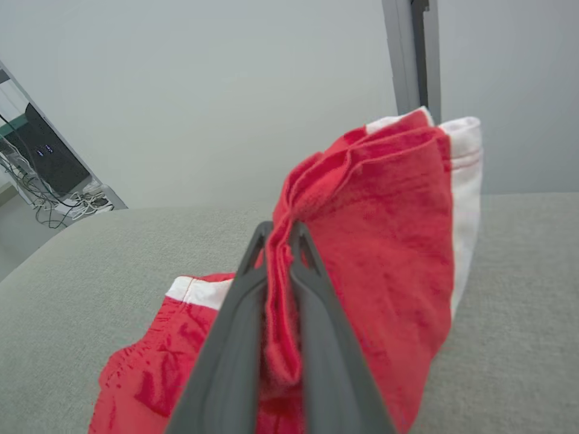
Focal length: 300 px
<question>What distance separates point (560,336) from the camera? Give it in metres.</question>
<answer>0.160 m</answer>
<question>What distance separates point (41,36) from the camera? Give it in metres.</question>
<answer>0.652 m</answer>
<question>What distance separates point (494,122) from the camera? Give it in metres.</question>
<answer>0.454 m</answer>
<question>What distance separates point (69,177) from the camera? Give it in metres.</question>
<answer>1.673 m</answer>
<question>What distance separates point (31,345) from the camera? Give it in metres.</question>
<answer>0.295 m</answer>
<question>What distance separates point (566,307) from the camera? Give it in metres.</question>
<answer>0.170 m</answer>
